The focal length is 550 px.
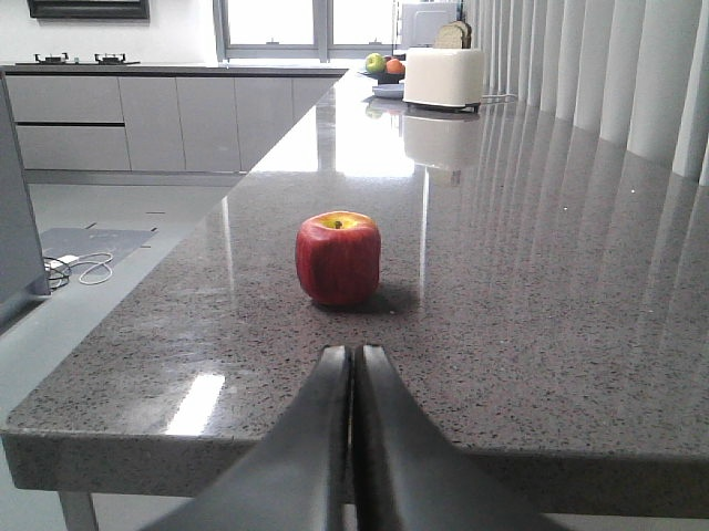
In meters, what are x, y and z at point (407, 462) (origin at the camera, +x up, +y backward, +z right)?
(-0.029, -0.074, 0.007)

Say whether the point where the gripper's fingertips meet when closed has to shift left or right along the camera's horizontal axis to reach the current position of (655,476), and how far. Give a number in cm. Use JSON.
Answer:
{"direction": "right", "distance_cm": 15.3}

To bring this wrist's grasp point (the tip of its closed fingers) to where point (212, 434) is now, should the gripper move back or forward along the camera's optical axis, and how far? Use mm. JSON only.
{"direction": "forward", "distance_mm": 173}

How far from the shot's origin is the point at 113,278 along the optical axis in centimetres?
256.2

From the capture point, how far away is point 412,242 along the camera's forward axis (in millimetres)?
573

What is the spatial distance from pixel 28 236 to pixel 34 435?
7.402 ft

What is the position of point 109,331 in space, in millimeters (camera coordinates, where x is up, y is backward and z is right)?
(-60, -394, -175)

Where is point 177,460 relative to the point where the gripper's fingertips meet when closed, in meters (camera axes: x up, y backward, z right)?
(-0.084, -0.173, -0.093)

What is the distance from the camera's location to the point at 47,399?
319 mm

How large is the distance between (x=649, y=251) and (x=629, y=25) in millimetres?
676

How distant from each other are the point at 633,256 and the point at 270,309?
353 mm

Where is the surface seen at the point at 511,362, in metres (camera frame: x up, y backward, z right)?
(-0.075, -0.359, 0.103)

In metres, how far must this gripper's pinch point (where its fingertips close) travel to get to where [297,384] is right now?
0.223

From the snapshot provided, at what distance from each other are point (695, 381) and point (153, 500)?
1.072 feet

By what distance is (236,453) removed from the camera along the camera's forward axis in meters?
0.290

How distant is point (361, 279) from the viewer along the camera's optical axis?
1.347 feet

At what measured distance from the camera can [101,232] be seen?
3.158 m

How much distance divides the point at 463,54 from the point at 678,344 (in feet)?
4.097

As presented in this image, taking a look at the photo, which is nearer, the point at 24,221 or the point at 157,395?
the point at 157,395

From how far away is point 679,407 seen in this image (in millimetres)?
313

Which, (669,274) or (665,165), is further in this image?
(665,165)

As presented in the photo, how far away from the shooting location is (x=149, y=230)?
3196 millimetres

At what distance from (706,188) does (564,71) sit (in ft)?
2.418

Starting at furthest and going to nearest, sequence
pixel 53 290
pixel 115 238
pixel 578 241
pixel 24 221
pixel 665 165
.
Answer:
pixel 115 238
pixel 53 290
pixel 24 221
pixel 665 165
pixel 578 241

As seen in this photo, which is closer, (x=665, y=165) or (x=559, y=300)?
(x=559, y=300)

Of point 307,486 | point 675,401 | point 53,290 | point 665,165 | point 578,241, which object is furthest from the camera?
point 53,290

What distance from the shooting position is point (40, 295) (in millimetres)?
2332
